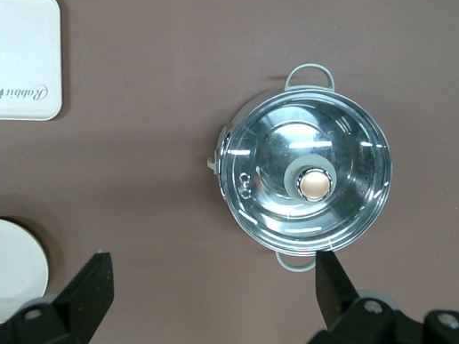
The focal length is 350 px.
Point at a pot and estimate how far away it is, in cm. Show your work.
Location: (301, 162)
Edge pixels: (240, 225), (367, 113)
Apparent size = sqrt((367 - 240)^2 + (225 - 113)^2) = 169 px
Physical size ≈ 24.1 cm
Distance = focal length * physical size / apparent size = 350 * 24.1 / 169 = 49.9 cm
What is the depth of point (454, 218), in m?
0.632
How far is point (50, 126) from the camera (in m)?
0.609
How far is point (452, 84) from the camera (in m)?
0.606
